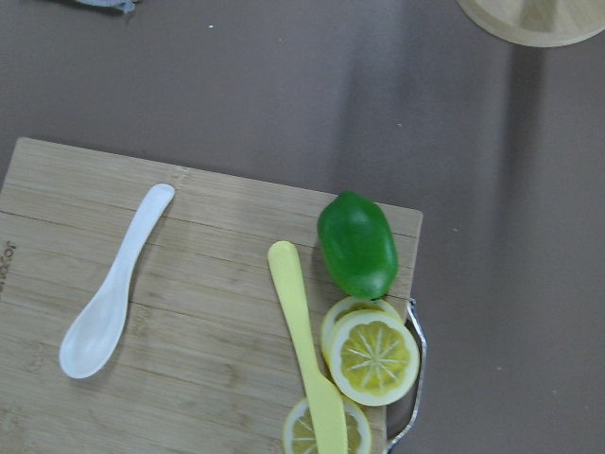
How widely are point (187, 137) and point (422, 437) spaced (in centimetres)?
28.9

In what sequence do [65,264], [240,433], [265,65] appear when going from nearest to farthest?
[240,433]
[65,264]
[265,65]

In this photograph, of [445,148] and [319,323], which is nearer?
[319,323]

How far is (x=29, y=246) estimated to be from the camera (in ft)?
1.115

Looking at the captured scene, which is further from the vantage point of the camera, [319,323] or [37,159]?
[37,159]

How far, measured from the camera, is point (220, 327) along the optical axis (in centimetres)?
31.6

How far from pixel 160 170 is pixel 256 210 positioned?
3.30 inches

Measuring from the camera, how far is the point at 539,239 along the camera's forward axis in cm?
32.1

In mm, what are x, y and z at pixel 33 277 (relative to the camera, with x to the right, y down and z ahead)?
(-208, 40, 336)

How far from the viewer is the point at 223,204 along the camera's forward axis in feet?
1.088

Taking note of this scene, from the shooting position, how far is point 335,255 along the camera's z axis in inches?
10.87

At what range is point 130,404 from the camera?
31.3 centimetres

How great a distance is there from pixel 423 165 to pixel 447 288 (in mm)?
95

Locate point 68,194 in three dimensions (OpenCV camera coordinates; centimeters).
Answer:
(-18.5, -2.5, 34.5)

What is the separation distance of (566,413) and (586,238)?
0.407 feet

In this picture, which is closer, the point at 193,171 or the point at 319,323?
the point at 319,323

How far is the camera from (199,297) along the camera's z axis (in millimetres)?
321

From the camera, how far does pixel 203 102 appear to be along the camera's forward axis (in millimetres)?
365

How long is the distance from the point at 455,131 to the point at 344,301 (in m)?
0.159

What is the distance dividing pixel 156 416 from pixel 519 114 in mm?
351

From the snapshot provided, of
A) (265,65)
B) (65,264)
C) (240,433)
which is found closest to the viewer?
(240,433)

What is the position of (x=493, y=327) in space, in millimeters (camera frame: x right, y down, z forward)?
(136, 73, 313)

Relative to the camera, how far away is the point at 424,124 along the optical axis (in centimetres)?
34.4
